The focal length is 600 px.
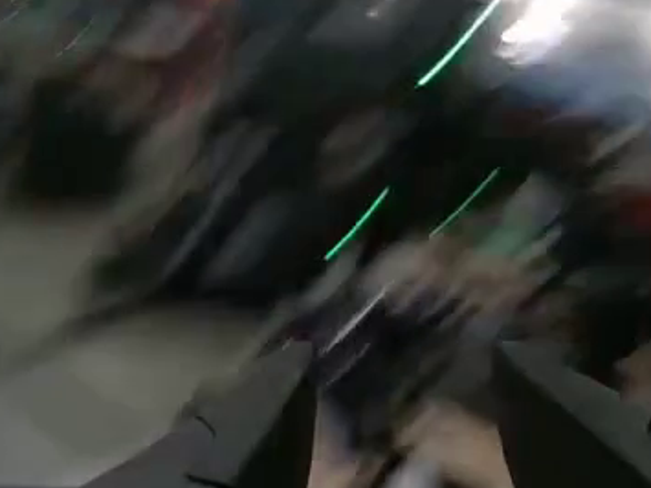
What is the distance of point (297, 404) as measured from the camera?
3.30 inches

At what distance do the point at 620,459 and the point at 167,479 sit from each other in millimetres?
48

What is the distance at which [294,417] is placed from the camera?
0.082 metres

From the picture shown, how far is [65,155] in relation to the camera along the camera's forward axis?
11.049 feet

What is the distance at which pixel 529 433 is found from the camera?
8.6 cm

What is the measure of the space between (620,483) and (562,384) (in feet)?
0.071

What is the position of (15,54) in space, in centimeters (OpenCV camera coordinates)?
(-162.9, -99.8, 325.0)

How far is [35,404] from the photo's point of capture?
197.9cm

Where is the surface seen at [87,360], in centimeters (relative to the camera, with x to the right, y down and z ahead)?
(-89.5, 44.1, 227.1)

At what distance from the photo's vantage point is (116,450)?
1.884 m

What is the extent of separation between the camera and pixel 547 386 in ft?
0.272

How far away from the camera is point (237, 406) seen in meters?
0.078

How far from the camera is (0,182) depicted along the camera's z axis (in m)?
3.320

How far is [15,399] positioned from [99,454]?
0.366m

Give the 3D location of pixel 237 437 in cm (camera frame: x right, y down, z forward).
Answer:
(-1.0, 2.3, 6.9)
